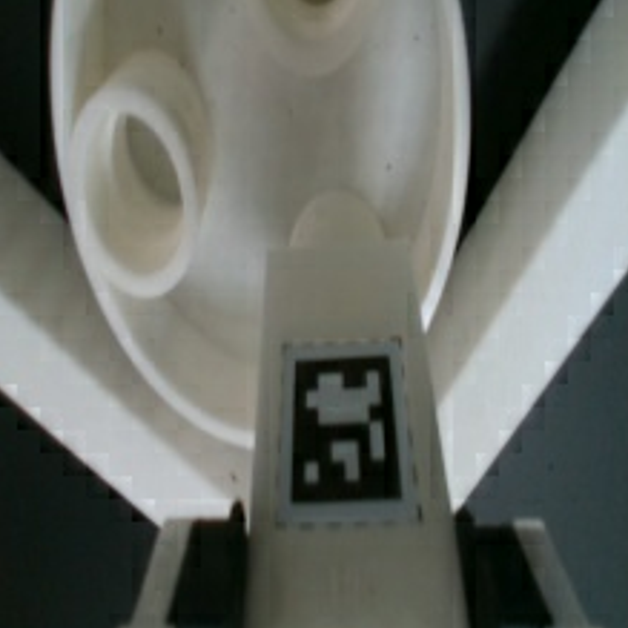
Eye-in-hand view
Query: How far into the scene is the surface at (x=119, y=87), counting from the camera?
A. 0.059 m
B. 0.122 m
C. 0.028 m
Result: B.
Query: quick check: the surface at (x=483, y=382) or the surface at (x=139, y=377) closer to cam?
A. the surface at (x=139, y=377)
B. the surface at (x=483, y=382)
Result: B.
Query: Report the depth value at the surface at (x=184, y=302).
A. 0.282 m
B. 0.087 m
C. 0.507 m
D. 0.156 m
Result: D.
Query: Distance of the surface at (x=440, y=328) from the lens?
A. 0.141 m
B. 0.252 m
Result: A.
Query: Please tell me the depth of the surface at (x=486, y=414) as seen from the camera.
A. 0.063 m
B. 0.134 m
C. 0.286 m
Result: B.
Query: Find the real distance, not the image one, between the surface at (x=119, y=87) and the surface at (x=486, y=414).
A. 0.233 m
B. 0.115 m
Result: B.
